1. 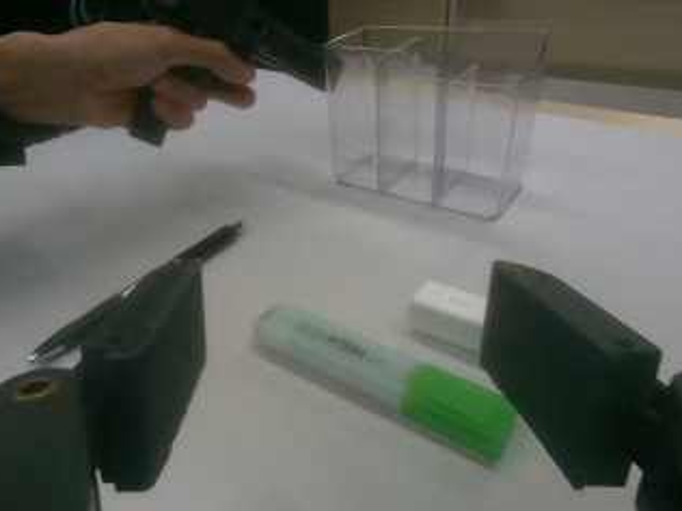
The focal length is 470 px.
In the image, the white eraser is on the right.
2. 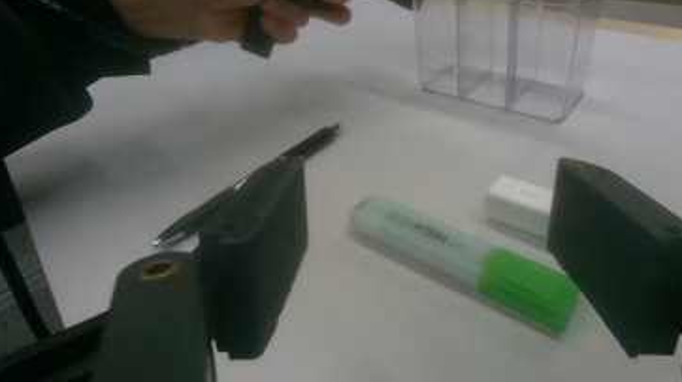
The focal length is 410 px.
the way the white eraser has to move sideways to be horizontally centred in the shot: left.
